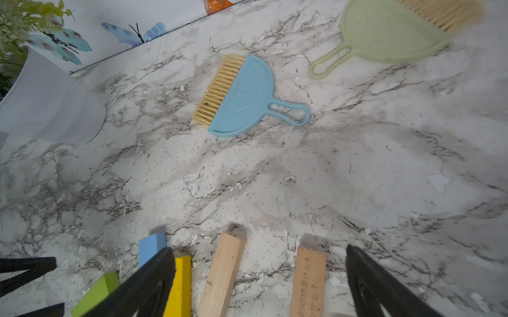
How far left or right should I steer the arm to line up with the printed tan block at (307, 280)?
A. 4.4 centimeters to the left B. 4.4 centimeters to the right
B
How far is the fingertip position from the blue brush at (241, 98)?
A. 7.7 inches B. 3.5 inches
A
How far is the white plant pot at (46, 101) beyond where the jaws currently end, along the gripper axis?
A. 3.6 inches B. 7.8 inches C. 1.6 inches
B
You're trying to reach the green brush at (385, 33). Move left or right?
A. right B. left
A
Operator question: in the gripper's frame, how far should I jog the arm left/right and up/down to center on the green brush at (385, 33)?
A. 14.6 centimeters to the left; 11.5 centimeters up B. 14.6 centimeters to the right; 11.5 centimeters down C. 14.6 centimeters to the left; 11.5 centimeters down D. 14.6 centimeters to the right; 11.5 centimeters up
D
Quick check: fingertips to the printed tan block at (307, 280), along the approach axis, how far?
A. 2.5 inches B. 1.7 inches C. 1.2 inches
C
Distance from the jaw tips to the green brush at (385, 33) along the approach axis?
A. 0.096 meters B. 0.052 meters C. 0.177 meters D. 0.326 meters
C
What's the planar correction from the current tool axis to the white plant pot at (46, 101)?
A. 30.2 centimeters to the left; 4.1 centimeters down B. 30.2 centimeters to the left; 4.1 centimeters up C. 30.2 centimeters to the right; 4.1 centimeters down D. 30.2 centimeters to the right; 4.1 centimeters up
B
